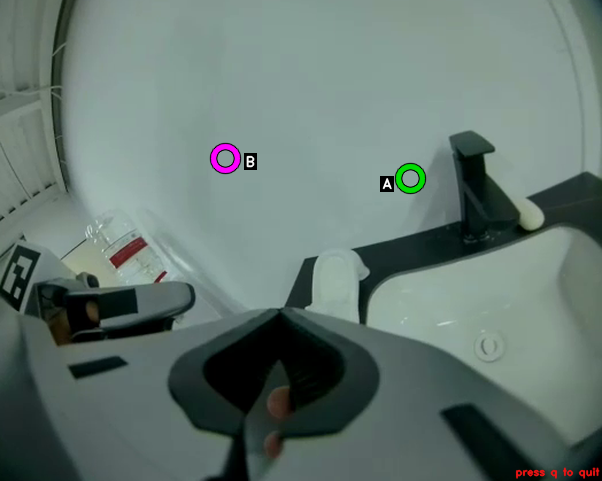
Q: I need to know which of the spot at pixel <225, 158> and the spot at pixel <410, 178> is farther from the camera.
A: spot at pixel <225, 158>
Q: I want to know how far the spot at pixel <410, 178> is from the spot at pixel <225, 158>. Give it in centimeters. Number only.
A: 39.0
